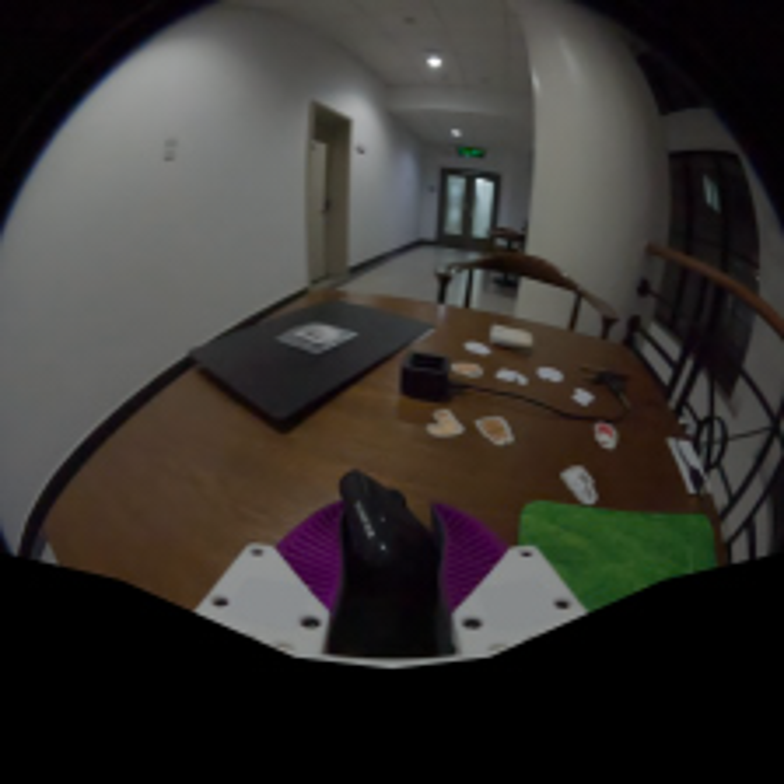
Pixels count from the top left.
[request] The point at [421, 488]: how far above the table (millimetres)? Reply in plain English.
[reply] Its height is 0 millimetres.
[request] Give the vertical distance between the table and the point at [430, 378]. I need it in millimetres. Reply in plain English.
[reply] It's 23 millimetres up.
